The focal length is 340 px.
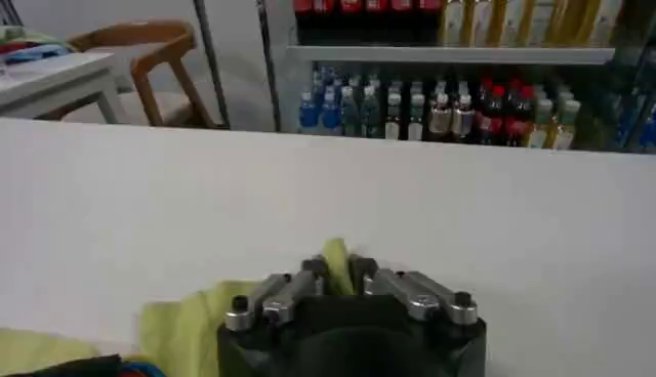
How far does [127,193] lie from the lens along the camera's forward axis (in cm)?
31.3

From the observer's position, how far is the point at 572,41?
2.888 feet

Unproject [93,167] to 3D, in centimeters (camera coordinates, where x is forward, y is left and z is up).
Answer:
(35.7, 25.3, 2.9)

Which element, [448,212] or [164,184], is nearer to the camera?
[448,212]

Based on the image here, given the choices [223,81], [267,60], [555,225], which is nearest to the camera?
[555,225]

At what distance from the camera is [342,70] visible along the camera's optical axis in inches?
49.32

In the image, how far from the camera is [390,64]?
119.2 cm

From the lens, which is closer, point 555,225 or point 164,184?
point 555,225

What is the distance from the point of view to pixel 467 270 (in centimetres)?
21.7

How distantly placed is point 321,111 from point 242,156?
33.75 inches

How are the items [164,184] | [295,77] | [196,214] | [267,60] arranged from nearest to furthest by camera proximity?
1. [196,214]
2. [164,184]
3. [267,60]
4. [295,77]

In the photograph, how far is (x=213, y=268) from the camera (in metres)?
0.230

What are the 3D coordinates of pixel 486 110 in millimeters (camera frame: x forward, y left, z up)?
(1009, -460, 253)

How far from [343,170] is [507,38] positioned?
0.836 meters

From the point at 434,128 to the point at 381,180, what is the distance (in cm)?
85.0

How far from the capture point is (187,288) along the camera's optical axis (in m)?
0.217

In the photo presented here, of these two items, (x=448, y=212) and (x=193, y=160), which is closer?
(x=448, y=212)

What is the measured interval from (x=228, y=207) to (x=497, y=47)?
0.916 meters

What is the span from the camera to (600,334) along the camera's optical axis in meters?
0.178

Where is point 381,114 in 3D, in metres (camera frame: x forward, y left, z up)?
(1.124, -0.164, 0.267)

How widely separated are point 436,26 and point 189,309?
1.002m

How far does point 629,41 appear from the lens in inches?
31.64

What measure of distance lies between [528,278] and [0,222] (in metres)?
0.412
